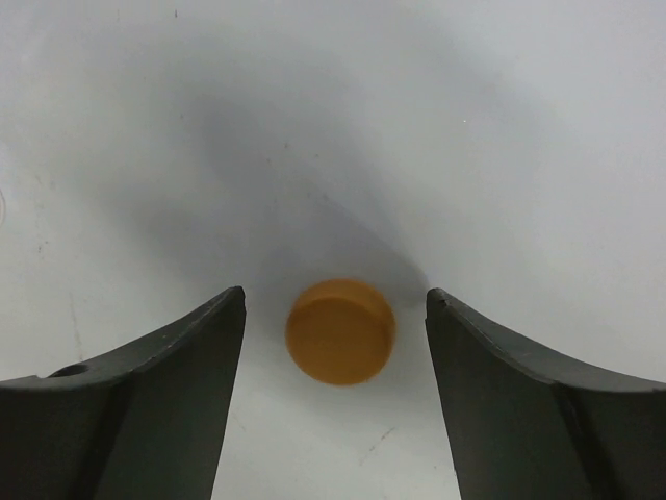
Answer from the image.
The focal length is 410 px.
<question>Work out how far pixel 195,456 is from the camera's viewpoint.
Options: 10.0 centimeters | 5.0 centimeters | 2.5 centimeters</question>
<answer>10.0 centimeters</answer>
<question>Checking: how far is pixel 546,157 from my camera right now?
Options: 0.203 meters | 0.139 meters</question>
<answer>0.139 meters</answer>
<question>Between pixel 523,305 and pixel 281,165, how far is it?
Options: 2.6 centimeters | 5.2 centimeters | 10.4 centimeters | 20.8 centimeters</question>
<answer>10.4 centimeters</answer>
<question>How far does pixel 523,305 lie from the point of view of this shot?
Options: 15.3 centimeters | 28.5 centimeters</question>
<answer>15.3 centimeters</answer>
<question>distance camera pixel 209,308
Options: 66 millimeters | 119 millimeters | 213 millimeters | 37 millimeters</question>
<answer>119 millimeters</answer>
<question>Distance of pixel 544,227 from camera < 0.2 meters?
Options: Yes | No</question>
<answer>Yes</answer>
